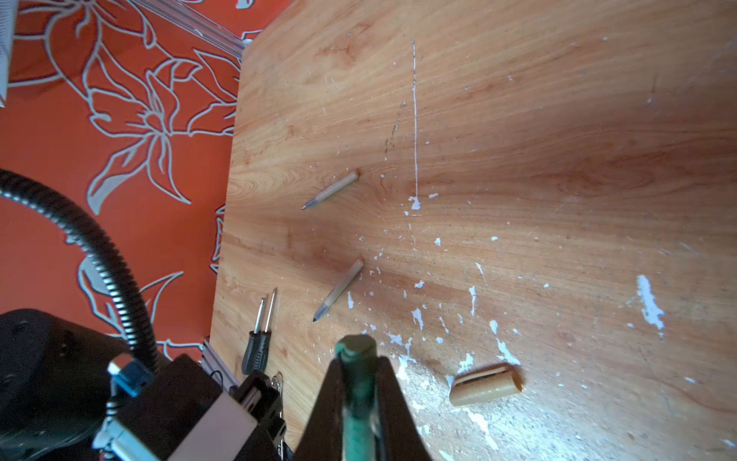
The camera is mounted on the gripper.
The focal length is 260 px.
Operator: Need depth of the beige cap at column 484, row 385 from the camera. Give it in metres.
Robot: 0.201 meters
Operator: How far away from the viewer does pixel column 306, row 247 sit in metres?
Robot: 0.401 meters
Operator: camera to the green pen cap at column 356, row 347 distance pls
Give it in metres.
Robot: 0.087 meters
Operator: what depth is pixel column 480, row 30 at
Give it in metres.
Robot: 0.239 meters
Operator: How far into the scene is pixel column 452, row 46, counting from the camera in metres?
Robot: 0.258 meters
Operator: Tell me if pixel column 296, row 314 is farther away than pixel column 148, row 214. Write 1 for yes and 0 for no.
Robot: 0
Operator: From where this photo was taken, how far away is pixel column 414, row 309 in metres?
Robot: 0.261 meters
